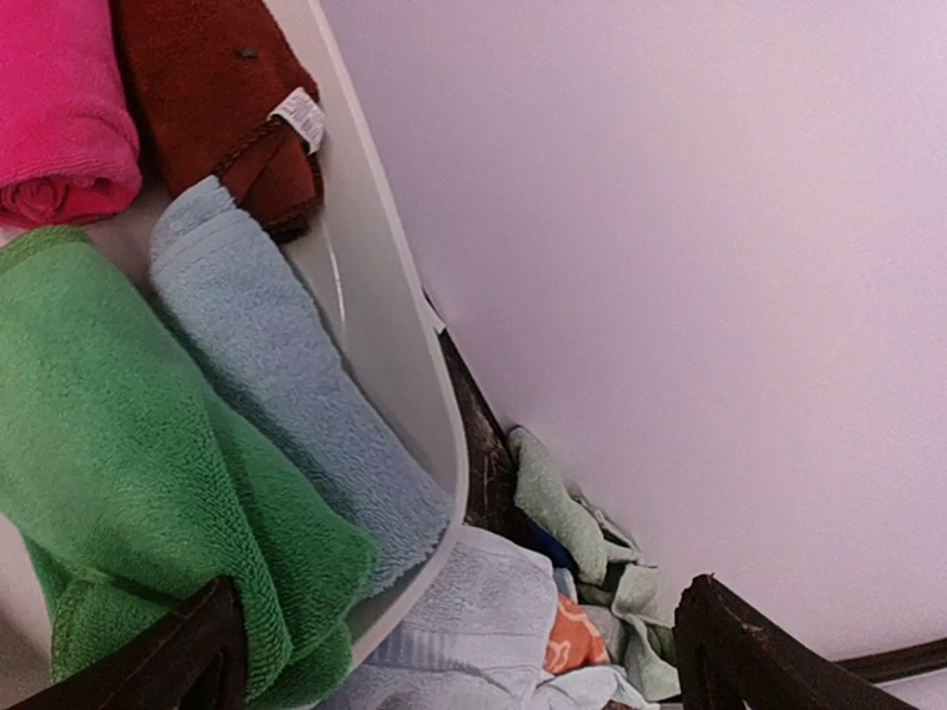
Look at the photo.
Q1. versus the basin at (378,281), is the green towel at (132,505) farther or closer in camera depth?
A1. closer

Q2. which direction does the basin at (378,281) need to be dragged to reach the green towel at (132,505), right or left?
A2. left

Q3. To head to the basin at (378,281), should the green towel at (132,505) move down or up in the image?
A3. up

